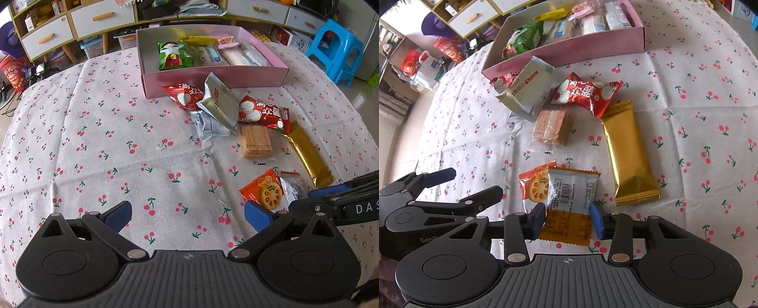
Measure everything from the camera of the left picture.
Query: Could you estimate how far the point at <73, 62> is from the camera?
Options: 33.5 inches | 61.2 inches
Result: 33.5 inches
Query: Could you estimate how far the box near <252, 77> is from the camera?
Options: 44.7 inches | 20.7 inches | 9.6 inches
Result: 9.6 inches
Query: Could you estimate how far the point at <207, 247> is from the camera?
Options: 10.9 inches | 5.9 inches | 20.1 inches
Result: 5.9 inches
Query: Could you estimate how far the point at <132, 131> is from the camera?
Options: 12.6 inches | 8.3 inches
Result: 8.3 inches
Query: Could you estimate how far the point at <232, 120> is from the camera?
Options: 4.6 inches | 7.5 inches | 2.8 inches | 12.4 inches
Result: 7.5 inches
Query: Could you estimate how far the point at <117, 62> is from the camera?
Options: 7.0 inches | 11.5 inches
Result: 11.5 inches
